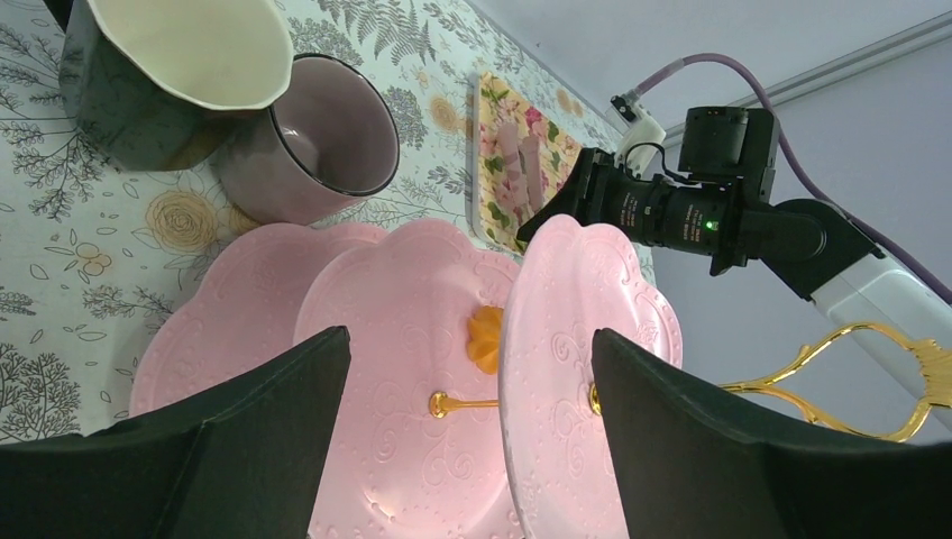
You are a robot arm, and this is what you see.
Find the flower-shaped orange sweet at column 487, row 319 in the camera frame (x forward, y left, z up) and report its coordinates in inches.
(11.6, -0.2, -1.1)
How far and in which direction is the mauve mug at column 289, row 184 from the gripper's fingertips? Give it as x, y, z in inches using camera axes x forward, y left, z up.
(5.0, 4.2, 2.8)
